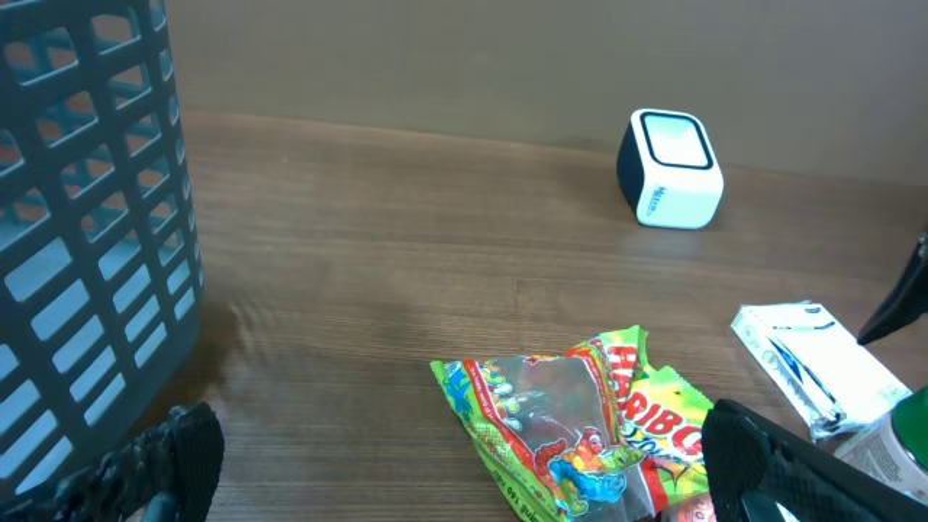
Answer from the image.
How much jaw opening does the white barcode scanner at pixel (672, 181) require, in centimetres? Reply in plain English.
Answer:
The span of the white barcode scanner at pixel (672, 181) from edge to edge is 11.2 centimetres.
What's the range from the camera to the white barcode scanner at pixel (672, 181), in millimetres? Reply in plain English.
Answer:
The white barcode scanner at pixel (672, 181) sits 483 millimetres from the camera.
